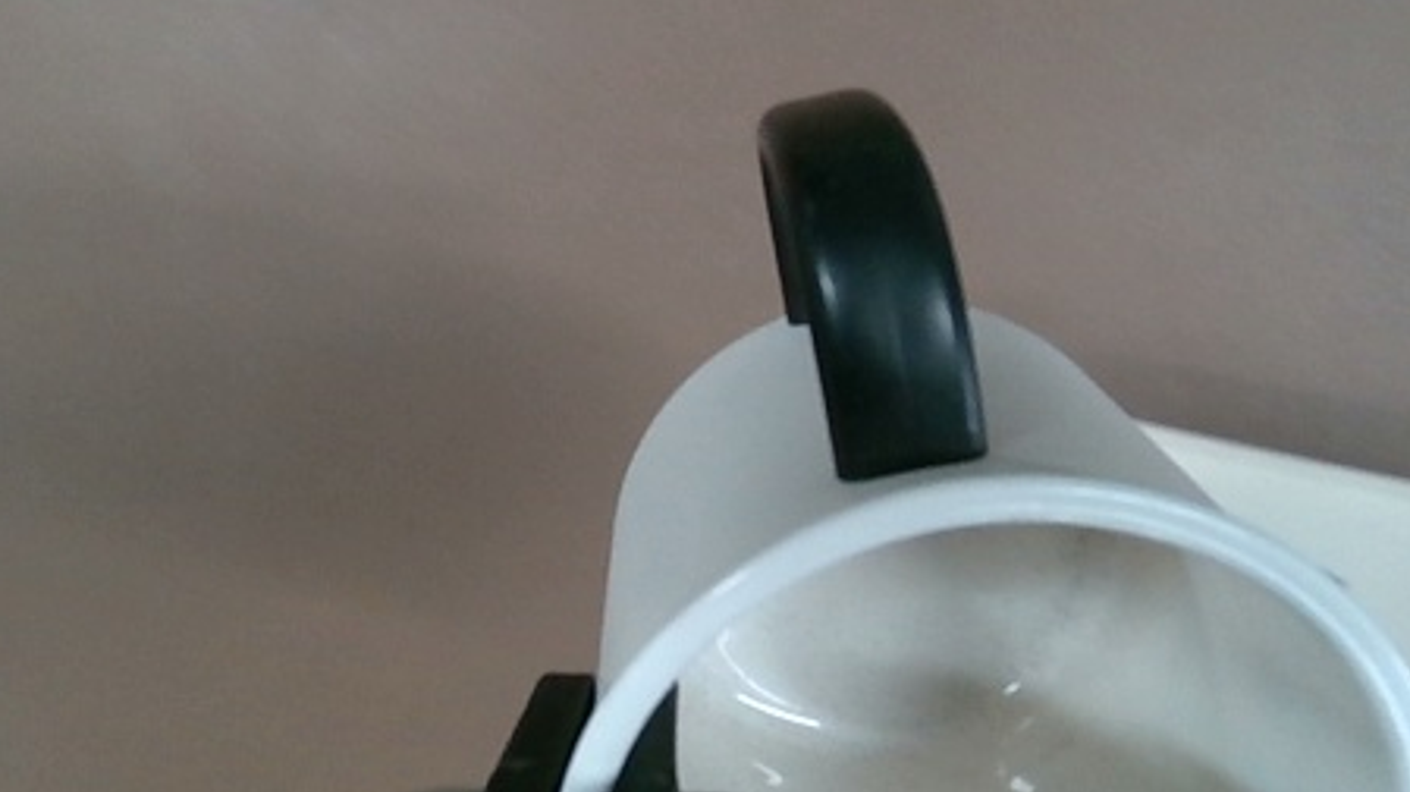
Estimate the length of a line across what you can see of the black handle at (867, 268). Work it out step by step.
Real size ~ 4.2 cm
Opposite edges: (833, 96), (907, 469)
Size in the image = sqrt((907 - 833)**2 + (469 - 96)**2) = 380 px
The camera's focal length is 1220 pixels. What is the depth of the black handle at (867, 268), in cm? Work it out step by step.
Depth = focal length * real size / size in the image = 1220 * 4.2 / 380 = 13.5 cm
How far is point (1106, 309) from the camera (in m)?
0.40
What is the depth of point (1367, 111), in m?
0.39
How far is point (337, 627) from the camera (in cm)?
43.1
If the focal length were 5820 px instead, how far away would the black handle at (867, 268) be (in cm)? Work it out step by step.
Depth = focal length * real size / size in the image = 5820 * 4.2 / 380 = 64.3 cm
